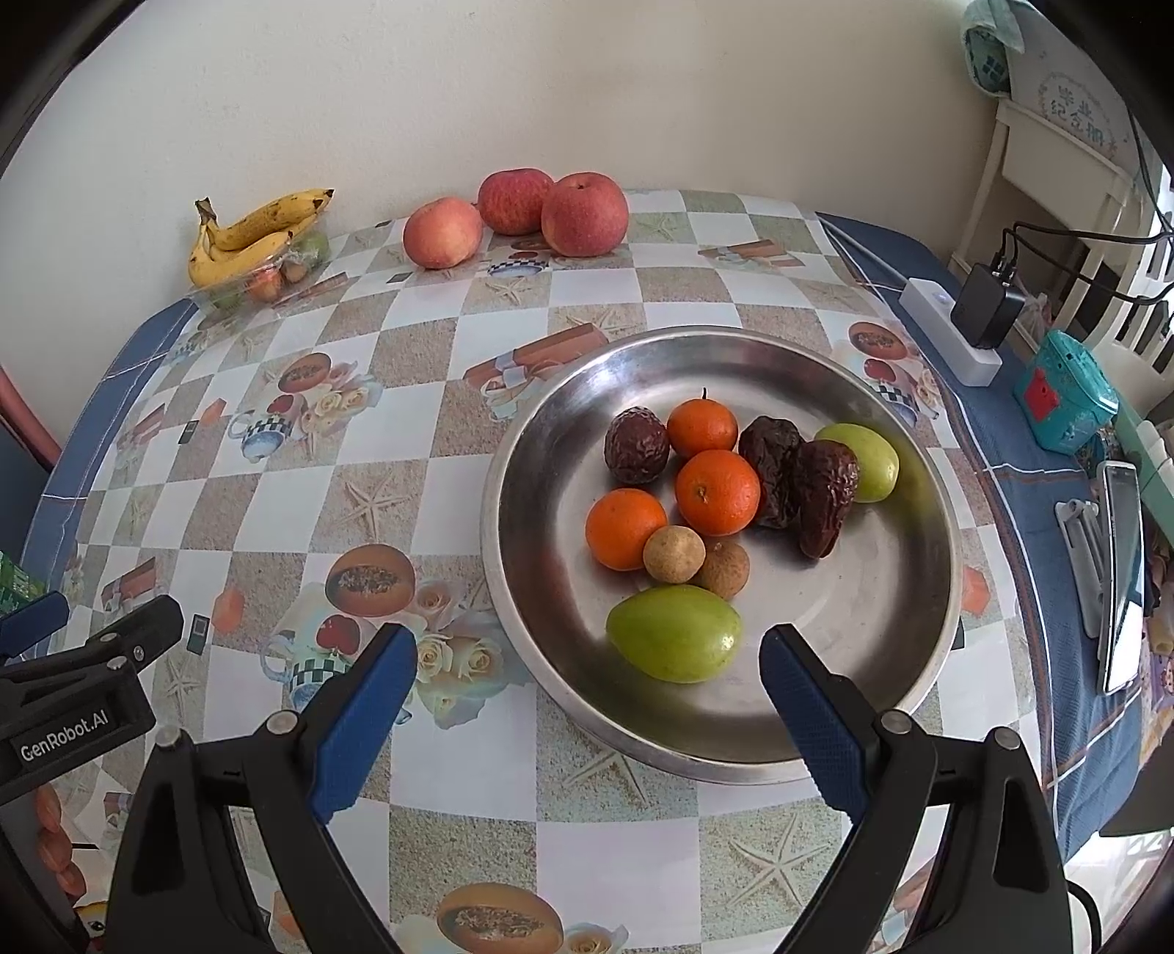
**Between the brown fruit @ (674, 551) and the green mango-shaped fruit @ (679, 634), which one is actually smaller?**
brown fruit

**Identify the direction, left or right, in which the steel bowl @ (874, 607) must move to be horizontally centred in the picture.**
left

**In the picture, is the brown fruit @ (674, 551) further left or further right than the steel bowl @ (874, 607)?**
left

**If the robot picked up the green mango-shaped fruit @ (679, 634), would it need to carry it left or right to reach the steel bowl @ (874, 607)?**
right

